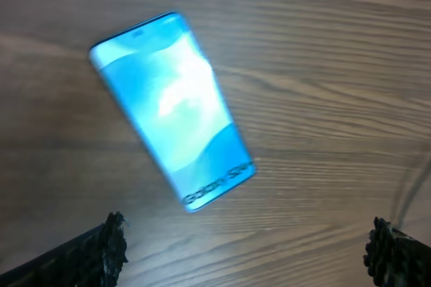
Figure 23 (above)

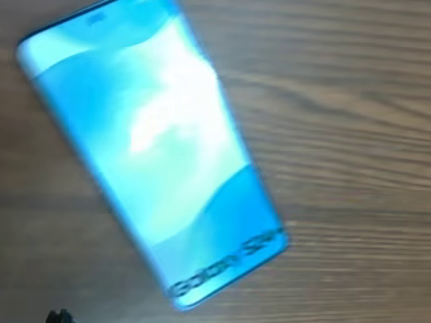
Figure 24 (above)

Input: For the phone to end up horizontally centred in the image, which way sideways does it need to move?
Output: right
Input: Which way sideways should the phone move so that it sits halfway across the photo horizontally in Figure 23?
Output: right
